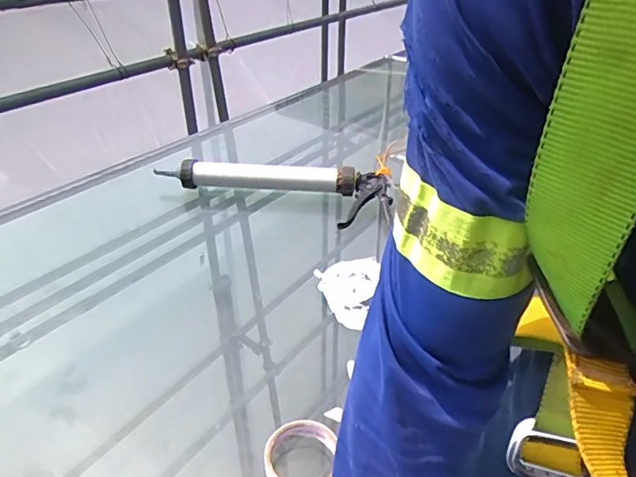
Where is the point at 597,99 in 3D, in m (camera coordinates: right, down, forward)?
(0.102, -0.051, 0.176)

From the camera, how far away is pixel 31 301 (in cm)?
238.6

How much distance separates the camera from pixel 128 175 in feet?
4.106

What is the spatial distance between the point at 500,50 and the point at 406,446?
24.5 cm

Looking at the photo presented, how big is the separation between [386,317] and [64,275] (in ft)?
8.386

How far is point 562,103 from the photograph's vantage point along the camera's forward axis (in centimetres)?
18.6

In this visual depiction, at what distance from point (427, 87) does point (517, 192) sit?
6.5 cm

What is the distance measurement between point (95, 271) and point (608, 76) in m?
2.679

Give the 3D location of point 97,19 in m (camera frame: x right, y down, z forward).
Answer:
(-0.891, -0.888, 1.984)

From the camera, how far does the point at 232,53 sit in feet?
7.979

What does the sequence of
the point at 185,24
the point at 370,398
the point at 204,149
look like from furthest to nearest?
1. the point at 185,24
2. the point at 204,149
3. the point at 370,398

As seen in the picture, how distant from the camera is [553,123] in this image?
191 millimetres

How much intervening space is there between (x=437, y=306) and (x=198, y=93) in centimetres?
249.2

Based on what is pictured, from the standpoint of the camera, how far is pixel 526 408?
1.364 ft

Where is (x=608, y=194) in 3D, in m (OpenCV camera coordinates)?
(0.113, -0.017, 0.188)

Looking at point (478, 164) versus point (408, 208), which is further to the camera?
point (408, 208)

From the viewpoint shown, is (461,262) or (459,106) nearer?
(459,106)

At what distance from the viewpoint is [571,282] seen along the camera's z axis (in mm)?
219

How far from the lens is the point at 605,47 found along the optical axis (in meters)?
0.168

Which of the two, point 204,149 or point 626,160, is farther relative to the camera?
point 204,149

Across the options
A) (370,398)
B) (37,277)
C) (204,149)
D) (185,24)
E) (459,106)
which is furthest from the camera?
(37,277)

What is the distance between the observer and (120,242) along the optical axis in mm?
2652

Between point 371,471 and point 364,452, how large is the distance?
13 mm
